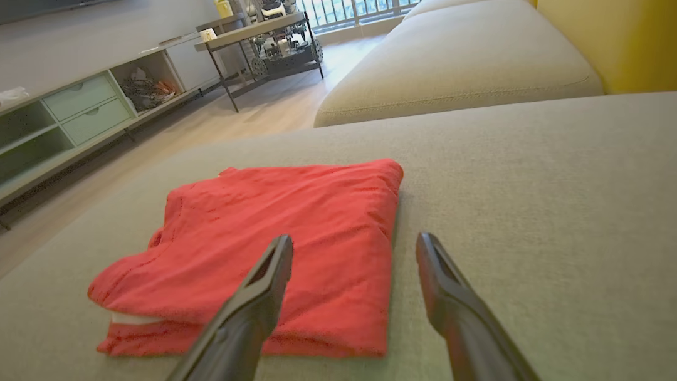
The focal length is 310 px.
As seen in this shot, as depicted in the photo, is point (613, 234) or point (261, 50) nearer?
point (613, 234)

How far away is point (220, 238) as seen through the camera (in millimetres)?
233

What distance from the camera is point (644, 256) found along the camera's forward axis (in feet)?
0.52

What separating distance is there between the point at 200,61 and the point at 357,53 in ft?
4.51

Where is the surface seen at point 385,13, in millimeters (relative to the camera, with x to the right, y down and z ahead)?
(534, -2013, 3656)

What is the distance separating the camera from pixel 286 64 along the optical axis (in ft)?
9.57

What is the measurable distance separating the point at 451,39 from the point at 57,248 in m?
0.91

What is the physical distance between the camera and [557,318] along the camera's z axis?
148 millimetres

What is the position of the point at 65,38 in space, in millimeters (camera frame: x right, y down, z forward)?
(-1819, -1014, 2119)

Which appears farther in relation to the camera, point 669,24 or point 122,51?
point 122,51

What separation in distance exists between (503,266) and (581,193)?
0.290 ft

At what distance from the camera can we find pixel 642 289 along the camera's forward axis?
14.6cm

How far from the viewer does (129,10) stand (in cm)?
250.8

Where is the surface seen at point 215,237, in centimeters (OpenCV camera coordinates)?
(-9.4, 3.6, 23.7)

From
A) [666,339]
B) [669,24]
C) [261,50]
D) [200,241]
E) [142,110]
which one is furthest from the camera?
[261,50]

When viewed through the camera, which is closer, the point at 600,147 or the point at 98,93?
the point at 600,147

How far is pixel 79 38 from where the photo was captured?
2191mm

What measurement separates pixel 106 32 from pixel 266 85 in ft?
3.89

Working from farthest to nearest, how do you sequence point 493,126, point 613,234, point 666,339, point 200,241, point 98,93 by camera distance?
point 98,93, point 493,126, point 200,241, point 613,234, point 666,339

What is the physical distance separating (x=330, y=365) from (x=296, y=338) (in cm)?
2.4

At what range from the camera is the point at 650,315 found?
0.14 metres

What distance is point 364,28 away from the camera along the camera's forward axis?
367.1 cm

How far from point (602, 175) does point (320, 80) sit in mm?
2410
